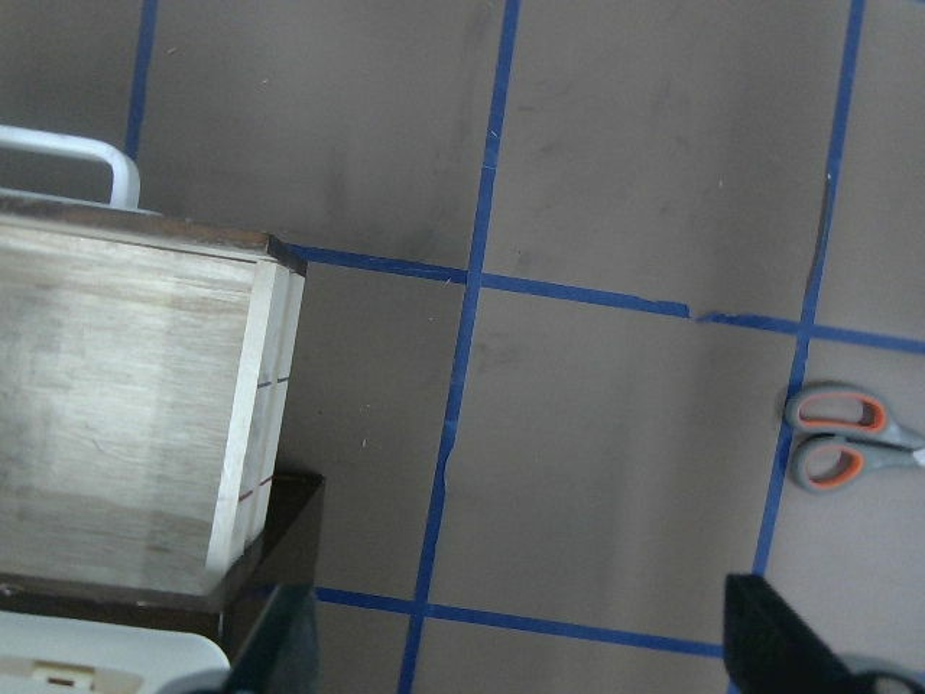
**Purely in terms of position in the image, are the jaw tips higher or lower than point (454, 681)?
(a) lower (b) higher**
b

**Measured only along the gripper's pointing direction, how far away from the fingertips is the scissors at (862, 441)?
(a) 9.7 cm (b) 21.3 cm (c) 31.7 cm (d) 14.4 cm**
c

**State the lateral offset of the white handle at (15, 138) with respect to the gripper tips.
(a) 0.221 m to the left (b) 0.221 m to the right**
a

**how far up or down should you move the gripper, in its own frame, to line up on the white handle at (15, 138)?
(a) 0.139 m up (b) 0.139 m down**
a

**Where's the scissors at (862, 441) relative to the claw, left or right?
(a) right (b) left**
a

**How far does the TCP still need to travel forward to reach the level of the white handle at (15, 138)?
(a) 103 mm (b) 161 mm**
b

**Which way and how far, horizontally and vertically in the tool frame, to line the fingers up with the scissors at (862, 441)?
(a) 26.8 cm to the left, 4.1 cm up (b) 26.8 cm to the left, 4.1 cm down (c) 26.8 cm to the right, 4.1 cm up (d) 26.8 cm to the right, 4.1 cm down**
d

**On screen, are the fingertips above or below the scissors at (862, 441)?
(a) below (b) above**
a

